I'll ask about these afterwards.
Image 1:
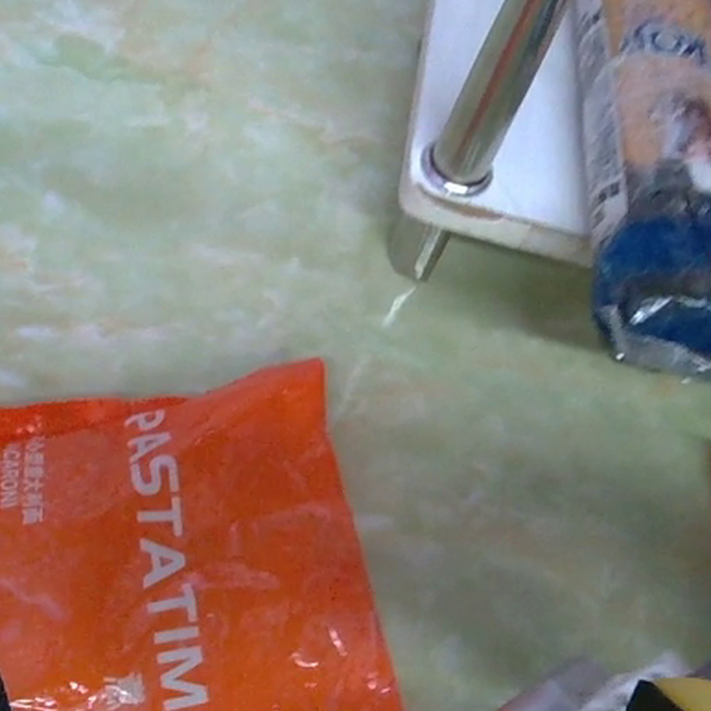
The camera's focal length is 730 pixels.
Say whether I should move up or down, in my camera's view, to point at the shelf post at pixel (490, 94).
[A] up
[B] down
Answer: [A] up
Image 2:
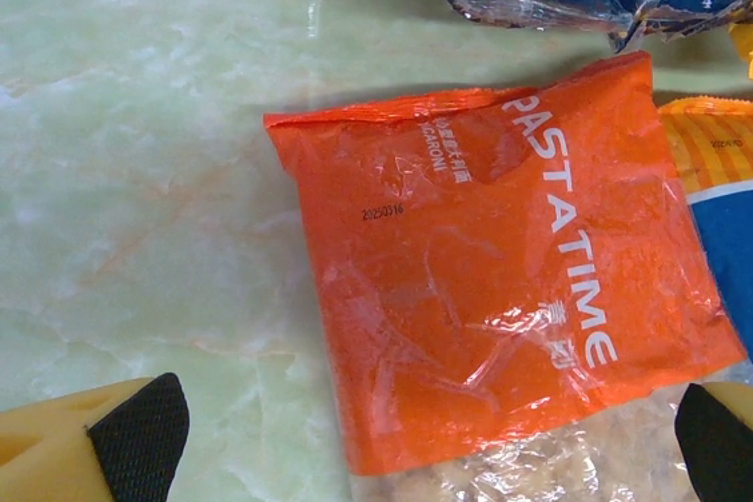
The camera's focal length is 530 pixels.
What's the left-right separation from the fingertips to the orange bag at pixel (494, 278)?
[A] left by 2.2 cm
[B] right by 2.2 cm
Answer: [B] right by 2.2 cm
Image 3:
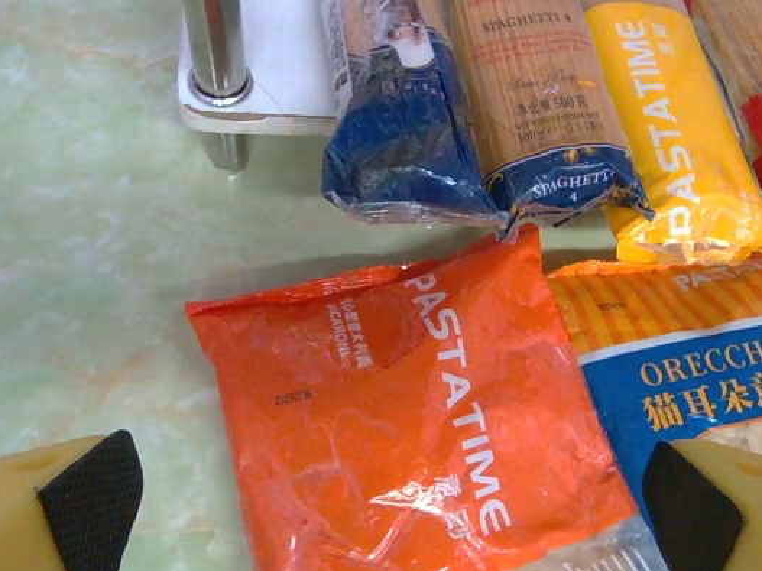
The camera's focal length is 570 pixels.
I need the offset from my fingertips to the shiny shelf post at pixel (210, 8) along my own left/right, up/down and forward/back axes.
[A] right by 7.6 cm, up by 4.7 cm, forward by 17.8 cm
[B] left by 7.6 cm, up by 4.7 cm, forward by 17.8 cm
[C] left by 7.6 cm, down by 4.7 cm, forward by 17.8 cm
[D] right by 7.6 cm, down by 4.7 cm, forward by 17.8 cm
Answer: [B] left by 7.6 cm, up by 4.7 cm, forward by 17.8 cm
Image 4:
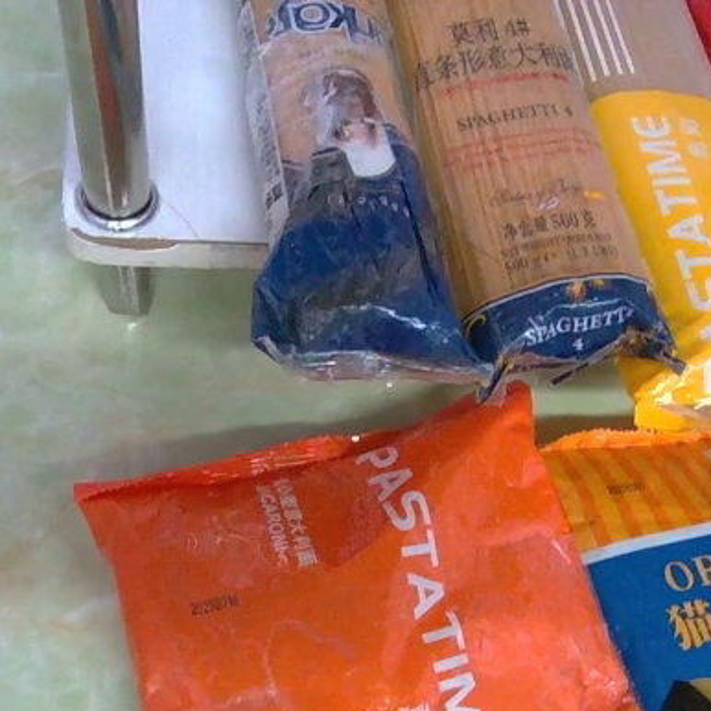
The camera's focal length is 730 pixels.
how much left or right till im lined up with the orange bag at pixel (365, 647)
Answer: Right by 1.5 cm
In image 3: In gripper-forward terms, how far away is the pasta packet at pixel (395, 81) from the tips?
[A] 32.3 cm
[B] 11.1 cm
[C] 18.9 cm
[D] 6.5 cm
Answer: [C] 18.9 cm
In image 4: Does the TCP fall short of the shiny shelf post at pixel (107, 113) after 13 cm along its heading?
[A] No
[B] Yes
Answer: [B] Yes
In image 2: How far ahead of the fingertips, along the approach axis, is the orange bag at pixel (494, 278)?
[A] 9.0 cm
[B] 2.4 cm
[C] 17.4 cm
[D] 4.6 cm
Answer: [A] 9.0 cm
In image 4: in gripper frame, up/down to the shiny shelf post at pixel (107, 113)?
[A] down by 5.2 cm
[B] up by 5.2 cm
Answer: [B] up by 5.2 cm
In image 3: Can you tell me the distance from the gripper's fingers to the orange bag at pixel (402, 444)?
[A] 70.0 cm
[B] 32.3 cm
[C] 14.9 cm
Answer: [C] 14.9 cm
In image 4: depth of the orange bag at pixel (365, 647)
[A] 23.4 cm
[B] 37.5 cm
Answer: [A] 23.4 cm
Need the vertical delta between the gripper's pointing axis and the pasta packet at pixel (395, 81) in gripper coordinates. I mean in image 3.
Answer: Up by 1.6 cm
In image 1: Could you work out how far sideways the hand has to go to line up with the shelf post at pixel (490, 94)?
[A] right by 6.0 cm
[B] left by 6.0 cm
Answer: [A] right by 6.0 cm
